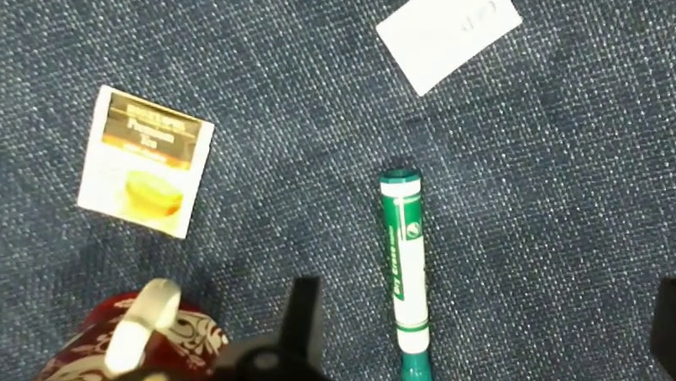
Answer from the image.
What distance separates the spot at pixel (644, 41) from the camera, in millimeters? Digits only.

285

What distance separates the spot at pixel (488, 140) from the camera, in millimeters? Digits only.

302

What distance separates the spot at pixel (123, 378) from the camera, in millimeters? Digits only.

108

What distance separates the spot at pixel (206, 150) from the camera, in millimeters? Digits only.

310

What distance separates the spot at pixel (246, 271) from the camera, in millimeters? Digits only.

328

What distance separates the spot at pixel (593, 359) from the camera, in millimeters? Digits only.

328

